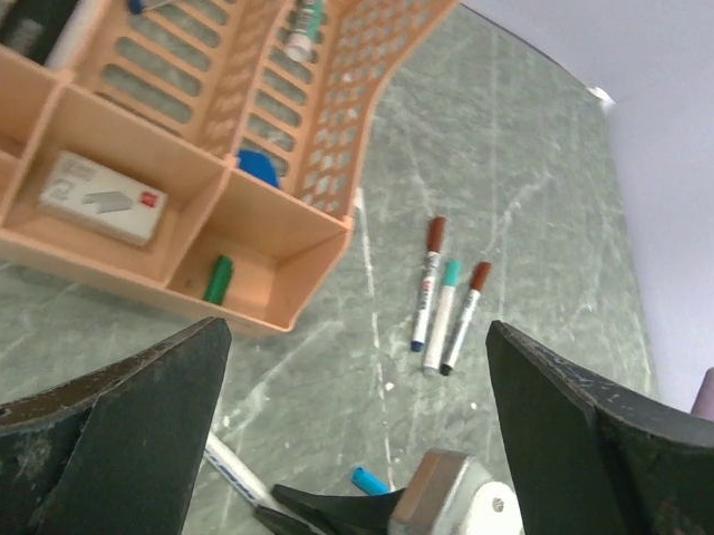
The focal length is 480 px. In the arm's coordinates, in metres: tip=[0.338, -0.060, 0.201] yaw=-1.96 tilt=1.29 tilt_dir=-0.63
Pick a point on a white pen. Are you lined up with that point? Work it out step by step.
White pen: at (452, 273)
Where the gripper would land if lowered straight down: (161, 374)
Gap right in the image ≈ 0.262 m
Gap up in the image ≈ 0.119 m
Image right, in the arm's axes = (cos(yaw), sin(yaw)) = (cos(-1.96), sin(-1.96)) = (-0.379, -0.925)
Image up, in the arm's axes = (-sin(yaw), cos(yaw)) = (0.925, -0.379)
Move = gap right × image right + gap up × image up = 0.262 × (-0.379, -0.925) + 0.119 × (0.925, -0.379) = (0.011, -0.287) m
New position = tip + move = (0.338, -0.060) + (0.011, -0.287) = (0.349, -0.347) m
Length of the move = √(0.011² + (-0.287)²) = 0.287 m
Lined up (within 0.02 m)? 0.287 ≥ 0.02, so no
